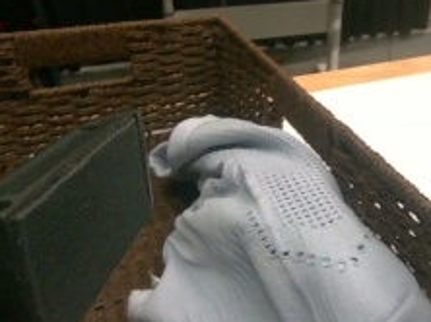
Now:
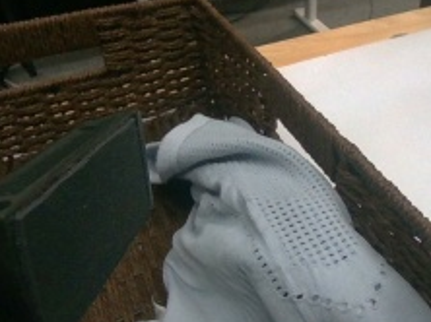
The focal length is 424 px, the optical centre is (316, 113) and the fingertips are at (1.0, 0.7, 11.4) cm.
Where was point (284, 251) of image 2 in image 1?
[275, 214]
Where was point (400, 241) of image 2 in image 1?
[385, 210]
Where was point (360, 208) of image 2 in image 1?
[351, 189]
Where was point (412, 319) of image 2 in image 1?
[391, 277]
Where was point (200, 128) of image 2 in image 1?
[210, 121]
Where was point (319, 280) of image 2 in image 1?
[305, 238]
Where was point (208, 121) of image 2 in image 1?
[219, 117]
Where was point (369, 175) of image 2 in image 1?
[359, 148]
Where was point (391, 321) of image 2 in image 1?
[371, 277]
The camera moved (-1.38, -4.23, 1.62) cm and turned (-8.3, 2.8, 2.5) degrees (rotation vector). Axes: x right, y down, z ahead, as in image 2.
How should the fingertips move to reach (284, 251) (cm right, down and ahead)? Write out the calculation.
In image 1: (275, 214)
Lens distortion: small
With the camera's turn undone = (275, 214) rotated by (8.3, -2.8, -2.5) degrees = (258, 153)
Disparity in y = 153 − 251 = -98 px
Pixels from centre = 153 − 113 = 40 px
Depth = (focal length × move down − pixels from centre × move ahead) / disparity = (424 × (-4.23) − 40 × 1.62) / (-98) = (-1793.52 − 64.8) / (-98) = -1858.32 / (-98) = 19.0 cm
Right of the camera = (x − centre x) × depth / focal length = (284 − 316) × 19.0 / 424 = -1.4 cm
Down from the camera = (y − centre y) × depth / focal length = (251 − 113) × 19.0 / 424 = 6.2 cm
From the fingertips = (right, down, depth) − fingertips = (-1.4, 6.2, 19.0) − (1.0, 0.7, 11.4) = (-2.4, 5.5, 7.6) cm
Between the fingers? no
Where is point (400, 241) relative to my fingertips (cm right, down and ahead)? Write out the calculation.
In image 1: (385, 210)
Lens distortion: small
With the camera's turn undone = (385, 210) rotated by (8.3, -2.8, -2.5) degrees = (365, 144)
Disparity in y = 144 − 241 = -97 px
Pixels from centre = 144 − 113 = 31 px
Depth = (focal length × move down − pixels from centre × move ahead) / disparity = (424 × (-4.23) − 31 × 1.62) / (-97) = (-1793.52 − 50.22) / (-97) = -1843.74 / (-97) = 19.0 cm
Right of the camera = (x − centre x) × depth / focal length = (400 − 316) × 19.0 / 424 = 3.8 cm
Down from the camera = (y − centre y) × depth / focal length = (241 − 113) × 19.0 / 424 = 5.7 cm
From the fingertips = (right, down, depth) − fingertips = (3.8, 5.7, 19.0) − (1.0, 0.7, 11.4) = (2.8, 5.0, 7.6) cm
Between the fingers? no
